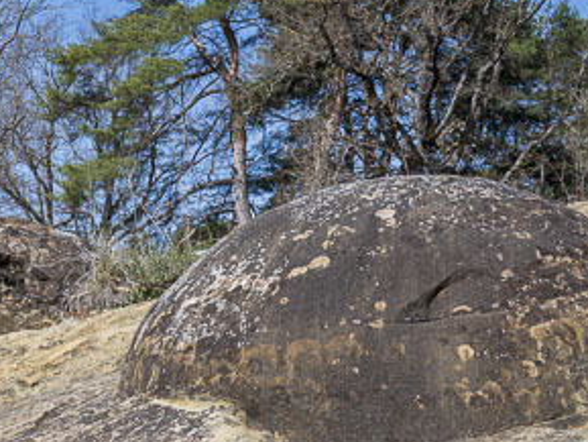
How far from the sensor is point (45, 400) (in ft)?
18.0

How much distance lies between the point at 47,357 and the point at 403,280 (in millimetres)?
4019

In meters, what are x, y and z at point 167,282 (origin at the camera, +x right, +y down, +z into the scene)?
(-1.54, 0.78, 11.19)

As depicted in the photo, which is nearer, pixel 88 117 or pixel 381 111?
pixel 381 111

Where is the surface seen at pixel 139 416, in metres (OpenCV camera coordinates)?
(-0.73, 0.95, 4.29)

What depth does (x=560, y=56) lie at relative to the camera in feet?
69.0

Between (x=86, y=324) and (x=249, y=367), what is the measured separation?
13.5 ft

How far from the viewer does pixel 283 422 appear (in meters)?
3.99

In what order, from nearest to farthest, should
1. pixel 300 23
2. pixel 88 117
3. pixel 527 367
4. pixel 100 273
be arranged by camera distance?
pixel 527 367
pixel 100 273
pixel 300 23
pixel 88 117

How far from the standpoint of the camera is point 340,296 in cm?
414

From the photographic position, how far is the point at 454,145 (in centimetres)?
1972

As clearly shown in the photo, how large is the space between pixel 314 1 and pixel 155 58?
3821mm

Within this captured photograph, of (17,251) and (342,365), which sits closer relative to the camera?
(342,365)

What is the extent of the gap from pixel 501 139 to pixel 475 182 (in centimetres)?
1759

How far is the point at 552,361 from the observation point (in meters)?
3.88

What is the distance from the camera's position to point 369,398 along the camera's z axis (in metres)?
3.88

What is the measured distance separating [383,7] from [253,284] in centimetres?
1517

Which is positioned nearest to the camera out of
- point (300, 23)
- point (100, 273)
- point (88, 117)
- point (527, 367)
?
point (527, 367)

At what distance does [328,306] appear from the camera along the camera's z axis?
4.13 m

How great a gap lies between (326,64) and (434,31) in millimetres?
3313

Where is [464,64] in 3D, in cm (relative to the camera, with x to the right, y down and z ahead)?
(418, -381, 2066)

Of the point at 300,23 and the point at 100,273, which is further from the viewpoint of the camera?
the point at 300,23

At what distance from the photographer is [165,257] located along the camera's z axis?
11.5 meters
